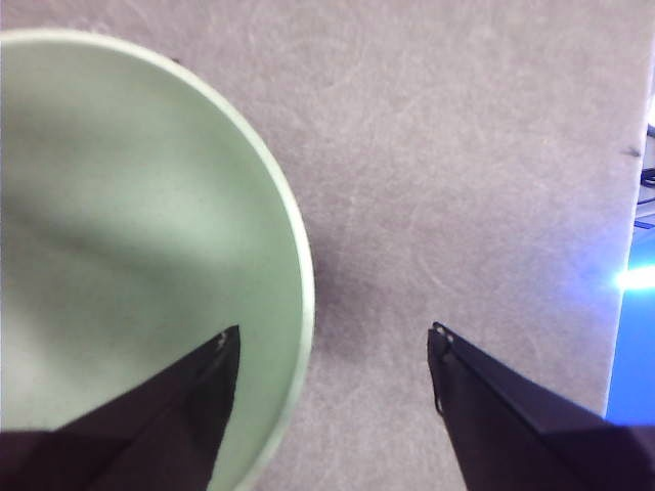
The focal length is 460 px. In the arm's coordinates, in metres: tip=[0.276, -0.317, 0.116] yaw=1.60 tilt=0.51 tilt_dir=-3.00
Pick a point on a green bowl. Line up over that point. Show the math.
Green bowl: at (124, 226)
Spot straight below the gripper: (348, 328)
Gap right in the image ≈ -0.096 m
Gap up in the image ≈ 0.046 m
Image right, in the arm's axes = (cos(yaw), sin(yaw)) = (cos(1.60), sin(1.60)) = (-0.029, 1.000)
Image up, in the arm's axes = (-sin(yaw), cos(yaw)) = (-1.000, -0.029)
Move = gap right · image right + gap up · image up = -0.096 · (-0.029, 1.000) + 0.046 · (-1.000, -0.029) = (-0.043, -0.097) m
Goal = tip + move = (0.276, -0.317) + (-0.043, -0.097) = (0.233, -0.414) m
Distance to move = √((-0.043)² + (-0.097)²) = 0.106 m
Lined up to begin with (within 0.02 m)? 0.106 ≥ 0.02, so no
